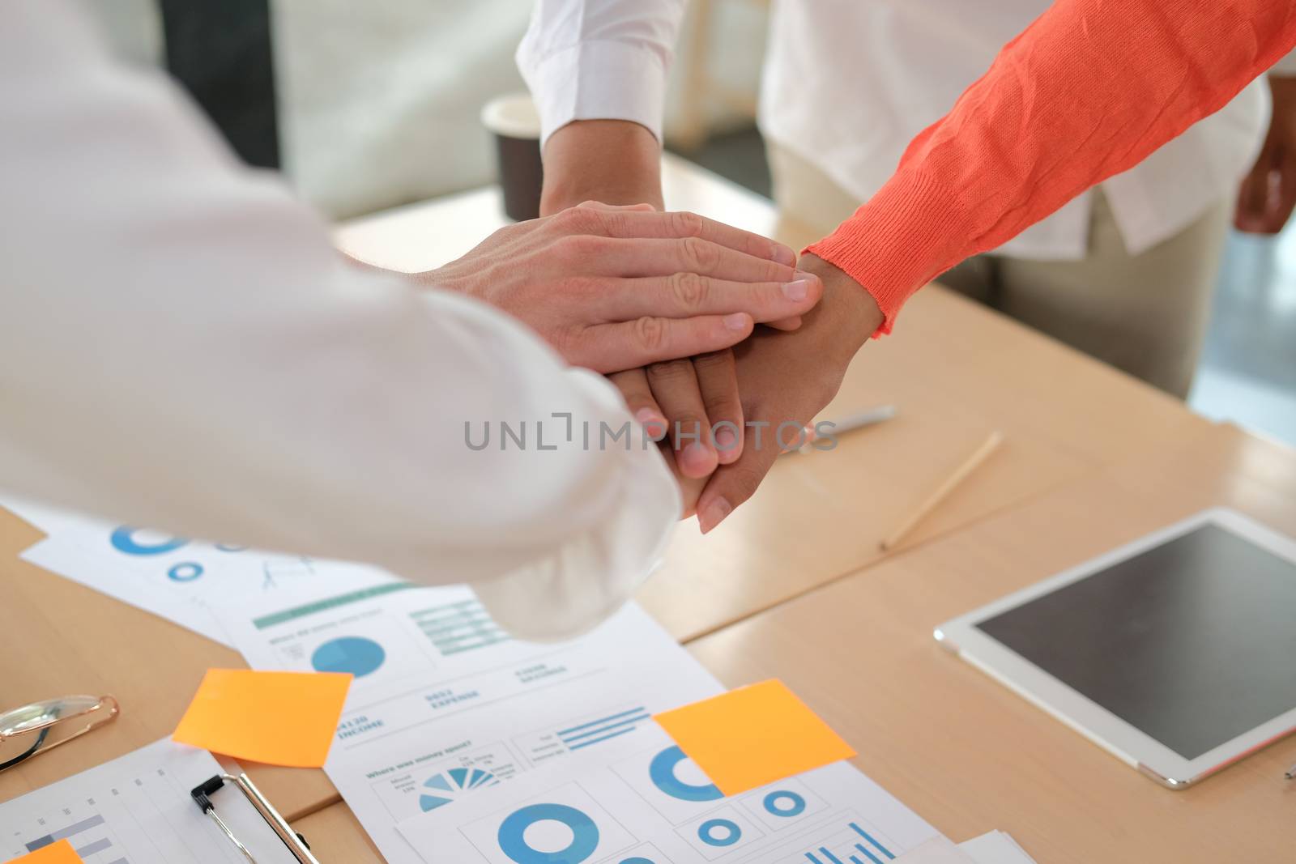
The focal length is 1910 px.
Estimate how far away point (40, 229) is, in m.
0.721
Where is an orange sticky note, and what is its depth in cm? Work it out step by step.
Pixel: (752, 738)
Endpoints: (654, 717), (853, 751)
Span in the image = sqrt((853 - 654)^2 + (751 - 717)^2) = 202 px
Physical span ≈ 10.8 cm
Depth = focal length * physical span / span in the image = 1910 * 10.8 / 202 = 102.1 cm
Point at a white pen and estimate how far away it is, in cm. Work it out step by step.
Pixel: (848, 425)
Endpoints: (784, 453), (894, 407)
Span in the image = sqrt((894 - 784)^2 + (453 - 407)^2) = 119 px
Physical span ≈ 7.9 cm
Depth = focal length * physical span / span in the image = 1910 * 7.9 / 119 = 126.8 cm
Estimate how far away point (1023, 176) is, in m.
1.078
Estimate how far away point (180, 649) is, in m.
1.051
